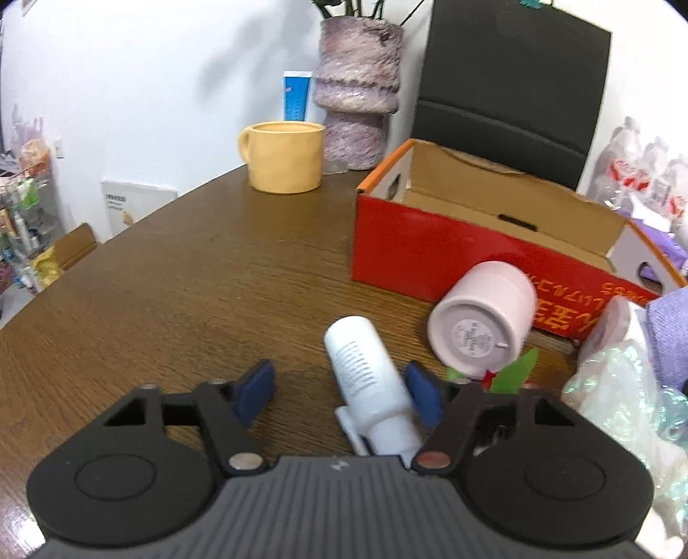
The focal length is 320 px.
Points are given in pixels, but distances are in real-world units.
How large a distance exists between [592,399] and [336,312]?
0.534 feet

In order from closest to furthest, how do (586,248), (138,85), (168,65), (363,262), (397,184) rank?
(363,262) < (397,184) < (586,248) < (168,65) < (138,85)

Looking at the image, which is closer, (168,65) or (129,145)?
(168,65)

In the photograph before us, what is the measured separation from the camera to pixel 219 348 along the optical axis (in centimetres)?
18.0

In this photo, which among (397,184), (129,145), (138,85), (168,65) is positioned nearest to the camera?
(397,184)

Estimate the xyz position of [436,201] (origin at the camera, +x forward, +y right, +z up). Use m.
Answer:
(0.393, 0.123, 0.113)

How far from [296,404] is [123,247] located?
0.23 m

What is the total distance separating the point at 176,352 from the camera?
173 mm

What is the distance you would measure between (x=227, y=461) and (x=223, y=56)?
2.432ft

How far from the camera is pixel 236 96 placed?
56.9 centimetres

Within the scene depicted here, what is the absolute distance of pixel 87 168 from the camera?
2.758 feet

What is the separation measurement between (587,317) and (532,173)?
267 millimetres

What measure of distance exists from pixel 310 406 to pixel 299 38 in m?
0.61

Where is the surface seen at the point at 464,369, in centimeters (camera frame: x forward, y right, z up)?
(17.5, 7.2, -4.7)

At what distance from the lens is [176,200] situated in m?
0.34

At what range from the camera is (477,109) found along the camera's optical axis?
1.146 ft

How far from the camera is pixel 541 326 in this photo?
20.7 cm

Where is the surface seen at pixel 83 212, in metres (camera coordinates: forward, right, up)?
(0.988, -1.077, 0.319)

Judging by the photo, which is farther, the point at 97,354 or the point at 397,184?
the point at 397,184

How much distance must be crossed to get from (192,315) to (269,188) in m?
0.22

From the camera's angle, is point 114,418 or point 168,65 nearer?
point 114,418

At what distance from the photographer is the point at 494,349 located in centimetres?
15.6

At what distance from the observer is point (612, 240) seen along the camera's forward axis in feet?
1.08
